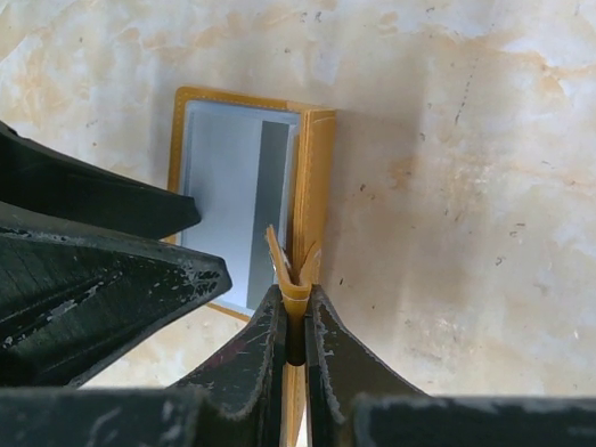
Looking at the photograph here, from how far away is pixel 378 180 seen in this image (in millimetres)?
201

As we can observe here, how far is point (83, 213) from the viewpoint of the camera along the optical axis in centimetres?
20.9

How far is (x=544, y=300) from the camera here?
17.7 cm

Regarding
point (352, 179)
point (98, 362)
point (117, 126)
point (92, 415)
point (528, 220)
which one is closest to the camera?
point (92, 415)

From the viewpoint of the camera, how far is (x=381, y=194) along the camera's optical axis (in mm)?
201

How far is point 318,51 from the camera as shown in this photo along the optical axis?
0.207m

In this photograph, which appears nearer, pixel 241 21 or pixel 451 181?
pixel 451 181

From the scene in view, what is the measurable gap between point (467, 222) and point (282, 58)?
0.105m

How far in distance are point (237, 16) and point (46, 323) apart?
0.500 feet

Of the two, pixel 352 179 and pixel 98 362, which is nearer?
pixel 98 362

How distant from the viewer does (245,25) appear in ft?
0.727

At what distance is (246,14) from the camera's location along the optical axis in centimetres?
22.0

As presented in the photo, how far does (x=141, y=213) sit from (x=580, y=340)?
0.182m

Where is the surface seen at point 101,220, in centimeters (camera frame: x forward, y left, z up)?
(21.3, 8.4, 0.1)

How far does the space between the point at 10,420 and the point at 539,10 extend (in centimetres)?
19.0

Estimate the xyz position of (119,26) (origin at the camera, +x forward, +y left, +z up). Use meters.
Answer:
(0.256, 0.092, 0.101)

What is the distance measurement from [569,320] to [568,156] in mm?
59

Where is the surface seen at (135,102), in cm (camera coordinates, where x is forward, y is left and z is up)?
(25.8, 8.4, 6.3)

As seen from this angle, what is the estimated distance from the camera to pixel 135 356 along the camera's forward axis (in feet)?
0.920

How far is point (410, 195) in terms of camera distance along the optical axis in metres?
0.195

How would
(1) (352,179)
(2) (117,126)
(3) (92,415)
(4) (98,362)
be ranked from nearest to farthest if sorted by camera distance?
1. (3) (92,415)
2. (4) (98,362)
3. (1) (352,179)
4. (2) (117,126)

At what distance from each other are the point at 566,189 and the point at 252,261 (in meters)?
0.130

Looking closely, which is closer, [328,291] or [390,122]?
[390,122]
